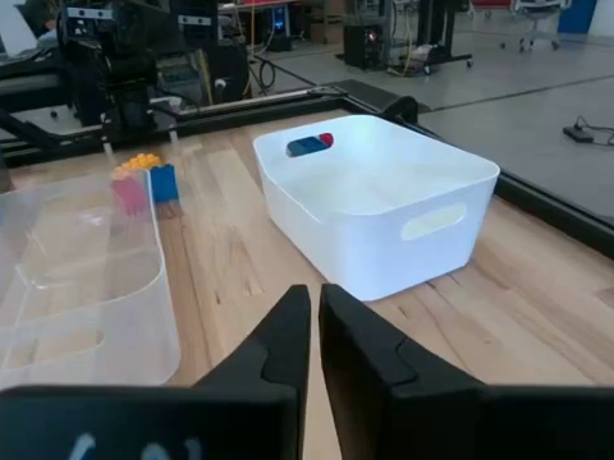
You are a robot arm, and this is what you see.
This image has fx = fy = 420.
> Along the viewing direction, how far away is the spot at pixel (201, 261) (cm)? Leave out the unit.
37.7
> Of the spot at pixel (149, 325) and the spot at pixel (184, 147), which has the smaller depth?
spot at pixel (149, 325)
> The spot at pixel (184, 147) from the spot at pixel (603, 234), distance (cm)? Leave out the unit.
54.0
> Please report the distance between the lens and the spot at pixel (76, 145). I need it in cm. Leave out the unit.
63.4
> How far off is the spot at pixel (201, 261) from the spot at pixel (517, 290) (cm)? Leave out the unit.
26.4
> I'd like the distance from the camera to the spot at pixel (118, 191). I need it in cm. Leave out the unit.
37.3
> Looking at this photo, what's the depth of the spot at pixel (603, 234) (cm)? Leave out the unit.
37.3
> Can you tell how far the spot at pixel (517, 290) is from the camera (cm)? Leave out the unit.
33.0
